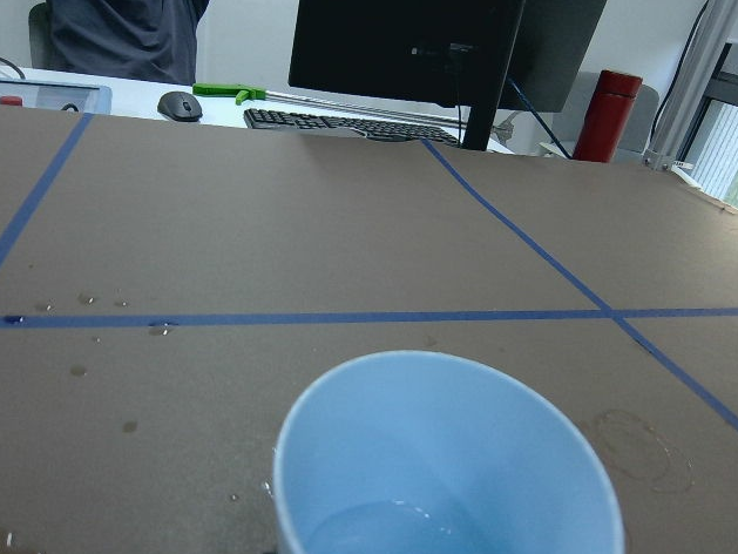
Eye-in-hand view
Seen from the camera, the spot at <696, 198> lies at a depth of 72 cm.
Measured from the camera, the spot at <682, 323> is 40 cm away.
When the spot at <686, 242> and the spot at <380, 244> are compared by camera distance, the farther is the spot at <686, 242>.
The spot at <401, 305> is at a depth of 35 cm.
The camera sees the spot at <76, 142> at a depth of 51 cm.
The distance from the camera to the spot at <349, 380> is 17 cm.
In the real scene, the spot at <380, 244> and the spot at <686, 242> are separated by 35 cm, point to point.
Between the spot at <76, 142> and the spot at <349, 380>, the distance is 46 cm.
